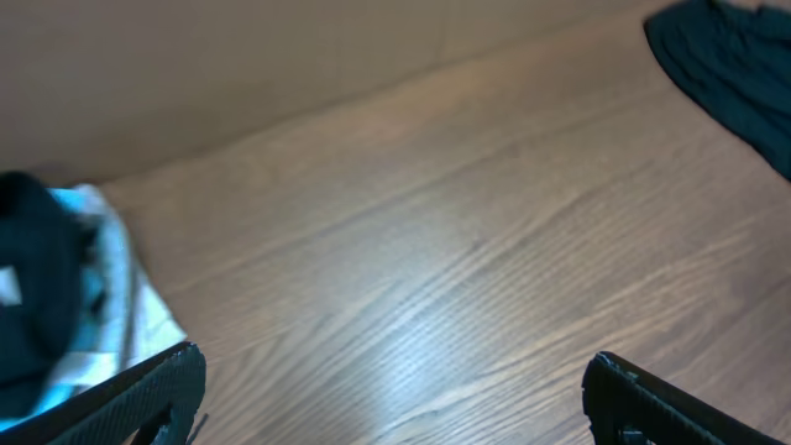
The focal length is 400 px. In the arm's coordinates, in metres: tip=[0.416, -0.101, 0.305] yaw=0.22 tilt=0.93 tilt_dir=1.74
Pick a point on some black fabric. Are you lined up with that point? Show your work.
Black fabric: at (40, 230)
Spot straight below the gripper: (375, 410)
Gap right in the image: about -0.263 m
Gap up in the image: about 0.119 m
Image right, in the arm's axes = (cos(yaw), sin(yaw)) = (cos(0.22), sin(0.22)) = (0.976, 0.218)
Image up, in the arm's axes = (-sin(yaw), cos(yaw)) = (-0.218, 0.976)
Move = gap right * image right + gap up * image up = -0.263 * (0.976, 0.218) + 0.119 * (-0.218, 0.976) = (-0.283, 0.059) m
Goal = tip + move = (0.416, -0.101) + (-0.283, 0.059) = (0.133, -0.042) m
Length of the move = sqrt((-0.283)^2 + 0.059^2) = 0.289 m
Lined up (within 0.02 m)? 0.289 >= 0.02, so no
